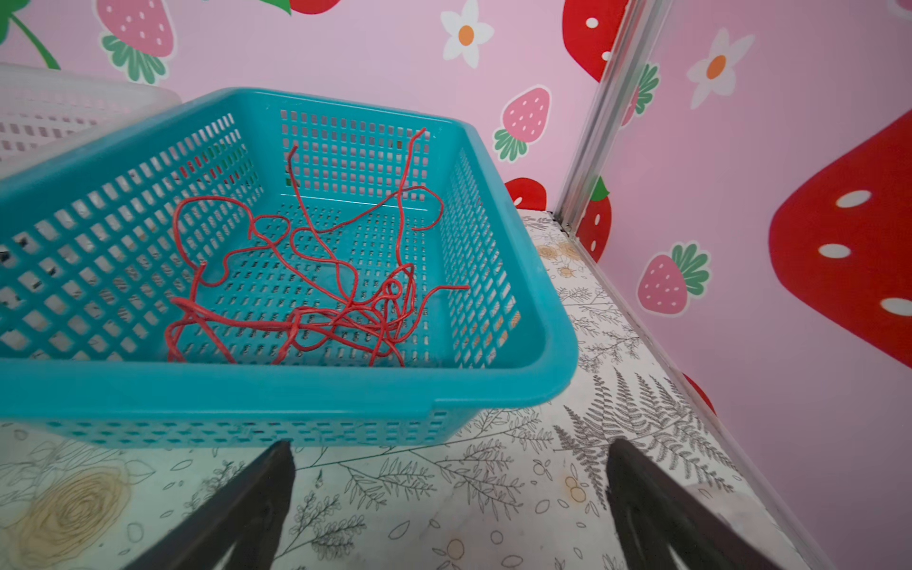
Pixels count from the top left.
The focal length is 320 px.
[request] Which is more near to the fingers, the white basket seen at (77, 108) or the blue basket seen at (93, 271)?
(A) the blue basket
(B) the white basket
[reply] (A)
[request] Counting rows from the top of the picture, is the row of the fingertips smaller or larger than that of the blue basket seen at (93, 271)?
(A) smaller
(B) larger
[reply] (B)
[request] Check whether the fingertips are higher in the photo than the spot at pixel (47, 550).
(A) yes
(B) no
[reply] (A)
